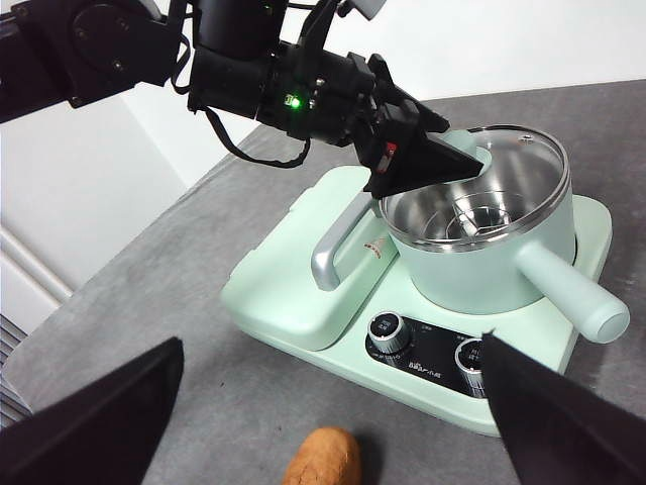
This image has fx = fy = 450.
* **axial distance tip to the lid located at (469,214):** 11.4in.
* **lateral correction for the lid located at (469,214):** Right.
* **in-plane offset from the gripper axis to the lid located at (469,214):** Right: 4.9in, down: 2.2in.
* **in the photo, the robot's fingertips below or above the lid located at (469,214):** Below.
